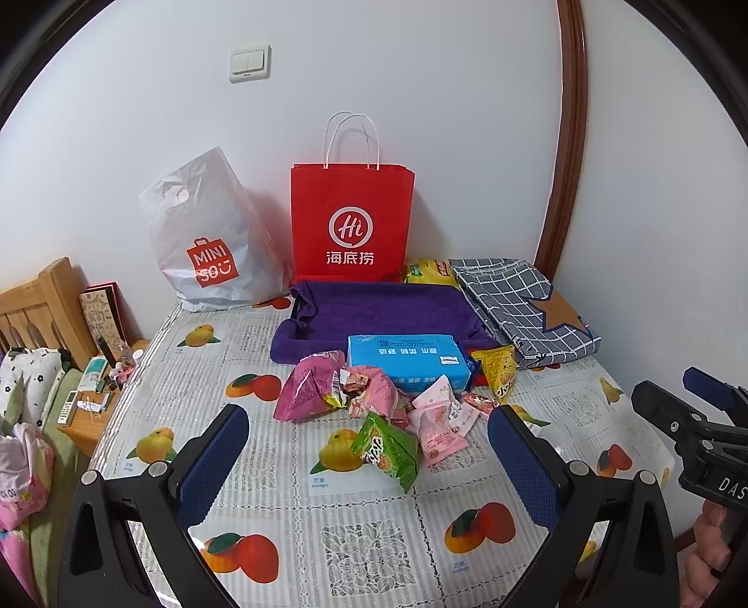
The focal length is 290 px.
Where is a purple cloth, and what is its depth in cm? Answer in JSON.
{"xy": [378, 311], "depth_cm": 56.5}
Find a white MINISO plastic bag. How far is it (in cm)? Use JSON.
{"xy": [210, 242], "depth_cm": 45.2}
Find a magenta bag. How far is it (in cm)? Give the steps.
Location: (308, 390)
Edge pixels: (301, 359), (316, 414)
Span in pixels = √((316 - 301)² + (414 - 359)²) = 57 px
Real span ≈ 6.9 cm
Depth = focal length × real span / span in pixels = 290 × 6.9 / 57 = 35.1 cm
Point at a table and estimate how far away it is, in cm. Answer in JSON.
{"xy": [364, 552], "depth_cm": 21.0}
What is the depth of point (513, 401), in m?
0.39
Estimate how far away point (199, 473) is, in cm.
6.7
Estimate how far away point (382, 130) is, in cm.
51.7
